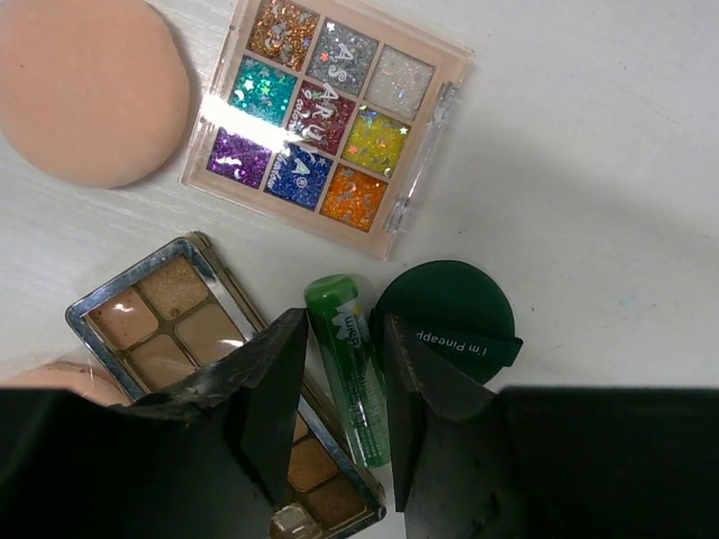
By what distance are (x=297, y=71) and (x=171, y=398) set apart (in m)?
0.104

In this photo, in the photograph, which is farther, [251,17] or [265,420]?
[251,17]

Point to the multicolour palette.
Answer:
[326,112]

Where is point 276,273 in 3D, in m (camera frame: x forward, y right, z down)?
(0.154, -0.029, 0.000)

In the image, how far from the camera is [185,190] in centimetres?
14.6

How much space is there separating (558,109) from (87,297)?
170 millimetres

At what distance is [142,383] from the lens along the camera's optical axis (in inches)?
6.11

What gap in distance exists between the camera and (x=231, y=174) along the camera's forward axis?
141 millimetres

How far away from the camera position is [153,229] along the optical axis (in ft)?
0.485

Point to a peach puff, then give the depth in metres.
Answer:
[90,90], 0.132 metres

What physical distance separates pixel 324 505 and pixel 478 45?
17.5cm

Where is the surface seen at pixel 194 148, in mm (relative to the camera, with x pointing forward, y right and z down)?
(139, -52, -40)

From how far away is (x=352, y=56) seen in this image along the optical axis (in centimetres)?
13.6

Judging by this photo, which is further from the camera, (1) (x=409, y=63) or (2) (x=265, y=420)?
(1) (x=409, y=63)

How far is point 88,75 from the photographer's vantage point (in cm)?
13.1

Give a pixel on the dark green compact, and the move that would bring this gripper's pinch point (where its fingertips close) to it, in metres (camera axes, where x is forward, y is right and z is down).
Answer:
[449, 320], offset (0.004, 0.037, 0.000)

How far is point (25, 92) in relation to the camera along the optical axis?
0.432ft

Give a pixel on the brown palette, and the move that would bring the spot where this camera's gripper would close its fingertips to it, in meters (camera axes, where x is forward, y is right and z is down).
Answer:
[157,326], offset (0.001, -0.063, 0.001)

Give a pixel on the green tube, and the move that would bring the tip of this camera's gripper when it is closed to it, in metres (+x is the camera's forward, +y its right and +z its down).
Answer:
(362,405), offset (-0.001, 0.007, 0.028)

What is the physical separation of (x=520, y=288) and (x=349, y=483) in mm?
99

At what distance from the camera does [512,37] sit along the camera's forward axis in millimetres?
141
